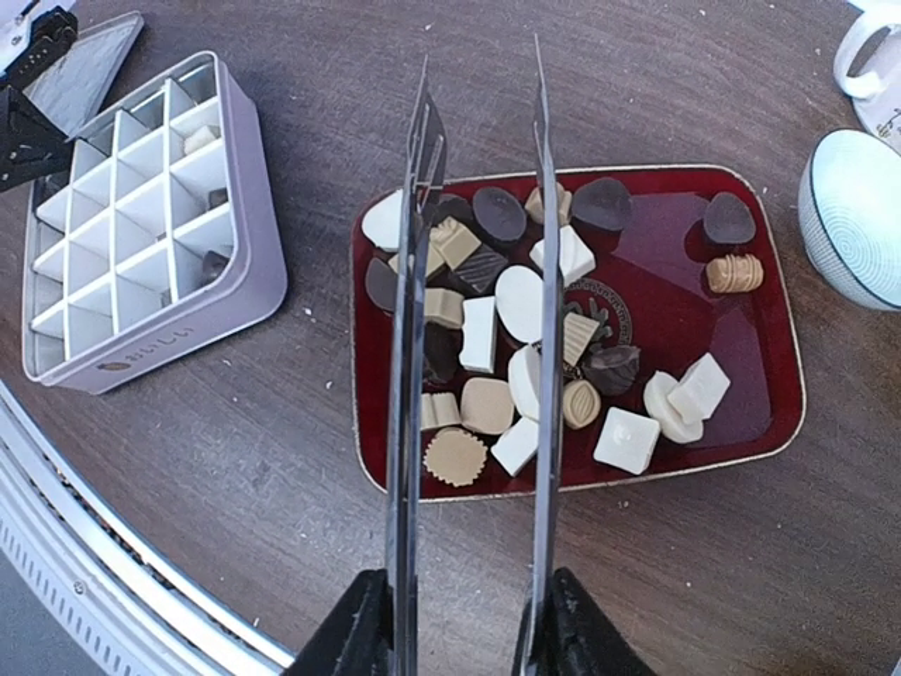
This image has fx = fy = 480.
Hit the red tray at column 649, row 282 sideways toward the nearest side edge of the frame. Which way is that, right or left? right
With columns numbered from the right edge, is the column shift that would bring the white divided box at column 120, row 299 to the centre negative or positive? negative
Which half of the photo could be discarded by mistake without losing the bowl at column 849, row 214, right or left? left
